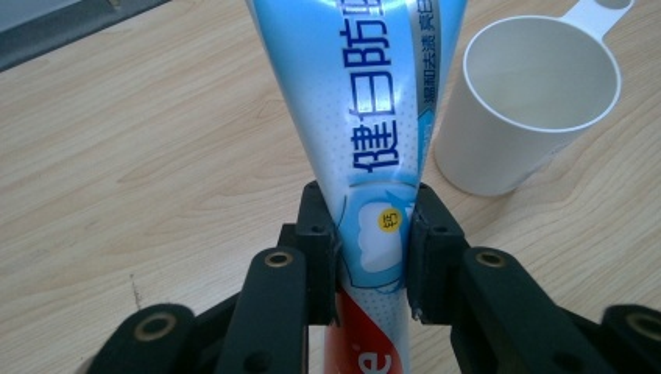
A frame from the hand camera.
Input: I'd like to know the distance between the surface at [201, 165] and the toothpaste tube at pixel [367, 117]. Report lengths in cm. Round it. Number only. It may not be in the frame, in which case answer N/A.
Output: 23
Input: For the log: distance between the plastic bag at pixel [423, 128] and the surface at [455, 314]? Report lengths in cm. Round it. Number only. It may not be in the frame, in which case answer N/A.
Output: N/A
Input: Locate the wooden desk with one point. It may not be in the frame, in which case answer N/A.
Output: [156, 156]
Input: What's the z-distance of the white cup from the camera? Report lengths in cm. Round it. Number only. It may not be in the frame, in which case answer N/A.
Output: 23
